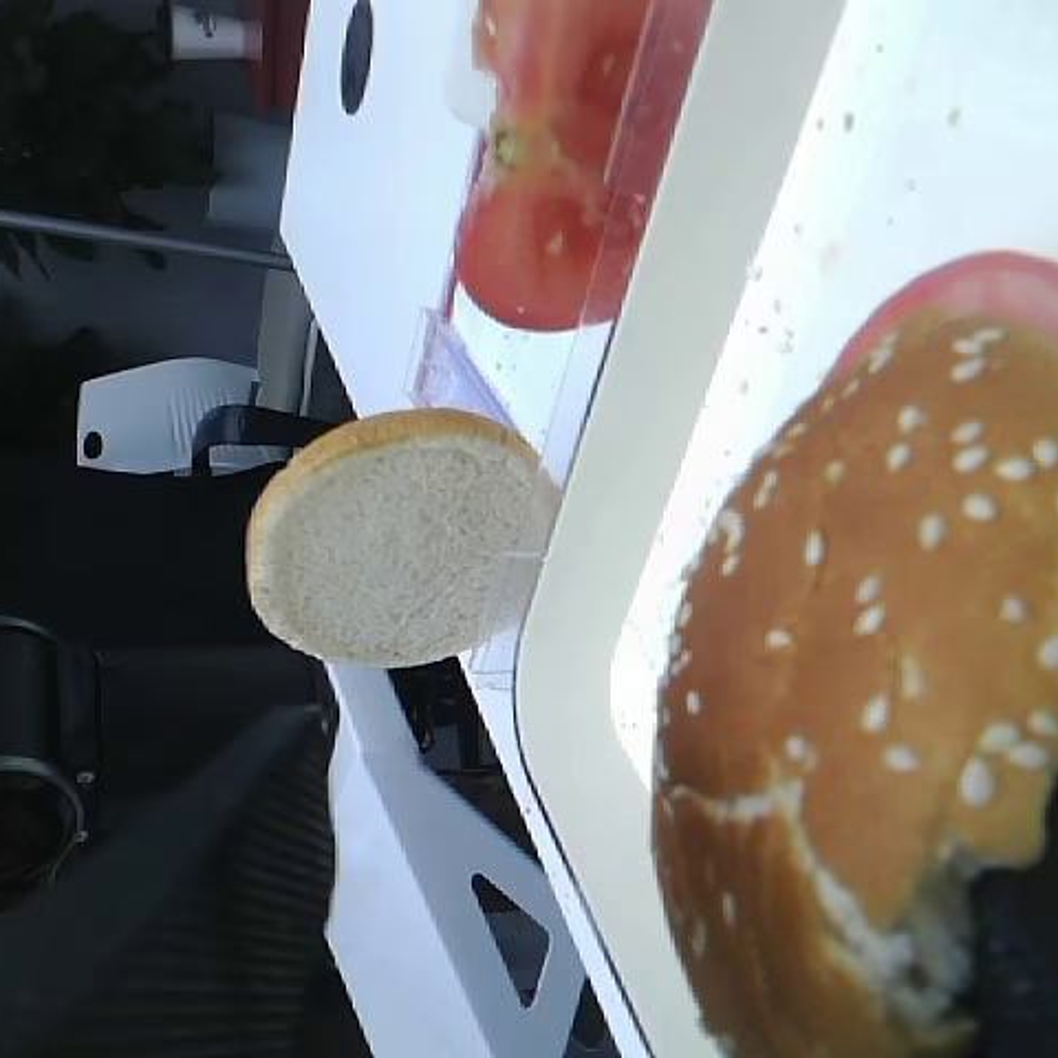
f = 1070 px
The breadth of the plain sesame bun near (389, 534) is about 7.4 centimetres.
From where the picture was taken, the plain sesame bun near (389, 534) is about 28.4 centimetres away.
